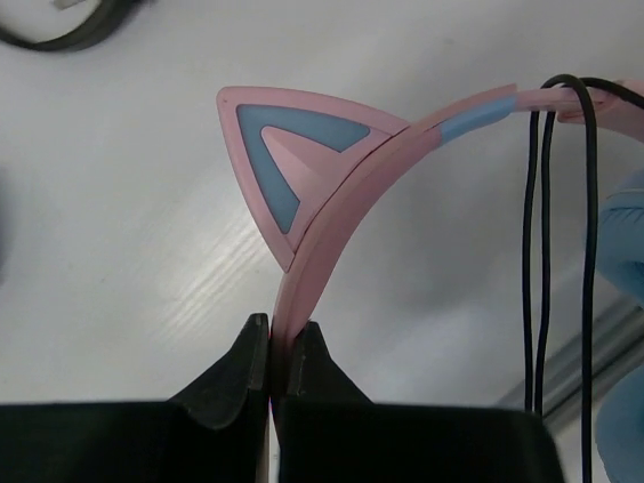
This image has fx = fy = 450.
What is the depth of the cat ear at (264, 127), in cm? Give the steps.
Actual size: about 4.1 cm
Endpoints: (221, 91), (337, 189)
Apparent size = sqrt((337 - 221)^2 + (189 - 91)^2) = 152 px
Depth = focal length * actual size / apparent size = 450 * 4.1 / 152 = 12.1 cm
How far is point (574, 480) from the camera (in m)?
0.320
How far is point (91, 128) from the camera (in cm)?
29.0
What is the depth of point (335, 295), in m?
0.305
